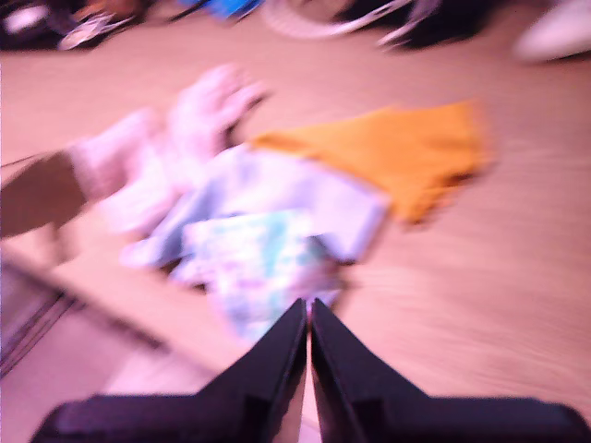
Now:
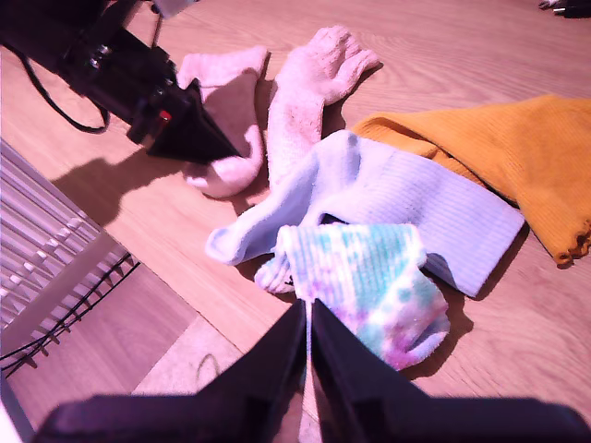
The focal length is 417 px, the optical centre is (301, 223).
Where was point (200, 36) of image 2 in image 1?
[89, 83]
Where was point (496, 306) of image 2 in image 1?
[375, 267]
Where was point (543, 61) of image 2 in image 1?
[385, 85]
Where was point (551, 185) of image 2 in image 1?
[400, 171]
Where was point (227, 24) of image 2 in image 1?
[115, 71]
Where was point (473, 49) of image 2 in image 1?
[333, 80]
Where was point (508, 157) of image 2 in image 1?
[366, 153]
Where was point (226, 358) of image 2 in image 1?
hidden
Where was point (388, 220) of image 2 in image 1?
[283, 212]
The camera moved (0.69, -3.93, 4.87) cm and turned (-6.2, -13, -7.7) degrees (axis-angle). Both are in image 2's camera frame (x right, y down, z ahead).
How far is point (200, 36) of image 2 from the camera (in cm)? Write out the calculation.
In image 1: (89, 83)
Lens distortion: small
With the camera's turn undone = (89, 83) rotated by (6.2, 13, 7.7) degrees = (213, 24)
Disparity in x = 213 − 200 = 13 px
Pixels from centre = 213 − 301 = -88 px
Depth = (focal length × move right − pixels from centre × move ahead) / disparity = (417 × 0.69 − (-88) × 4.87) / 13 = (287.73 − (-428.56)) / 13 = 716.29 / 13 = 55.1 cm
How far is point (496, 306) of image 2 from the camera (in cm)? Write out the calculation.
In image 1: (375, 267)
Lens distortion: small
With the camera's turn undone = (375, 267) rotated by (6.2, 13, 7.7) degrees = (473, 240)
Disparity in y = 240 − 306 = -66 px
Pixels from centre = 240 − 223 = 17 px
Depth = (focal length × move down − pixels from centre × move ahead) / disparity = (417 × (-3.93) − 17 × 4.87) / (-66) = (-1638.81 − 82.79) / (-66) = -1721.6 / (-66) = 26.1 cm
